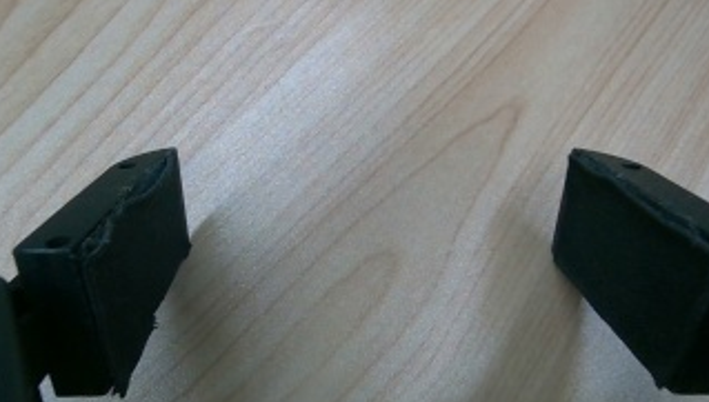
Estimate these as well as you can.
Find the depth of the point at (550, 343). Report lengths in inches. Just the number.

3.9

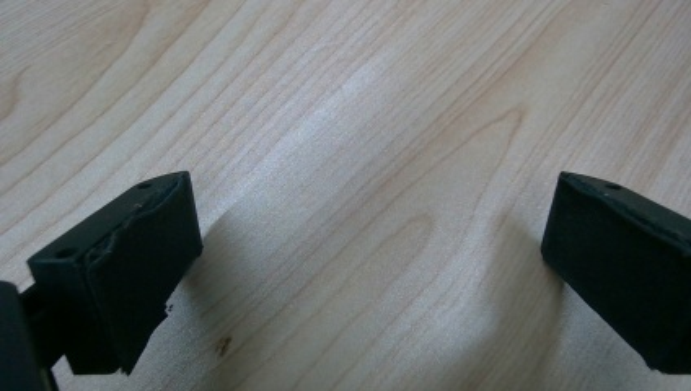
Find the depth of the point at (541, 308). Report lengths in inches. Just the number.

3.6

